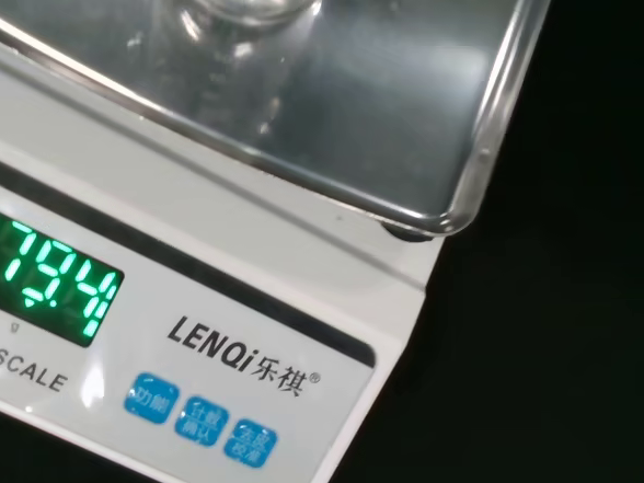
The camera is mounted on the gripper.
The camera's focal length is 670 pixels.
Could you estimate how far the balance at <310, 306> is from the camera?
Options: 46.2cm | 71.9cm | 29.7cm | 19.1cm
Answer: 19.1cm
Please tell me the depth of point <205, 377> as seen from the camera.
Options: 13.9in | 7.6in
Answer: 7.6in
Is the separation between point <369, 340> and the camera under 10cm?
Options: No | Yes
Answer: No
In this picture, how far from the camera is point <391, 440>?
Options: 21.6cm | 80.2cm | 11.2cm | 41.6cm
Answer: 21.6cm
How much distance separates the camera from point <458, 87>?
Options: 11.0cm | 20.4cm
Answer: 20.4cm
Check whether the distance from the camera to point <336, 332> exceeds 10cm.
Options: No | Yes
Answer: Yes
